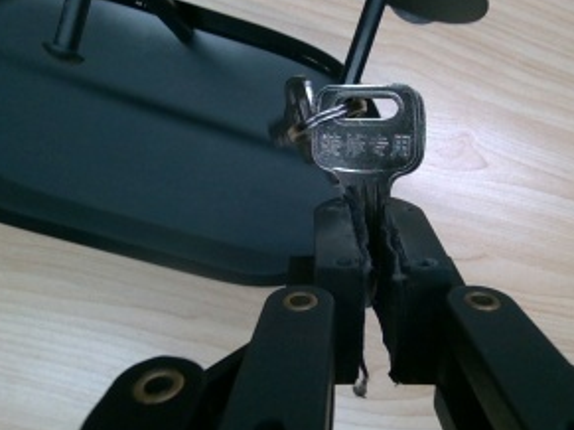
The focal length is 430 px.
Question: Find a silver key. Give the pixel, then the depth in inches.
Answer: column 367, row 143, 4 inches

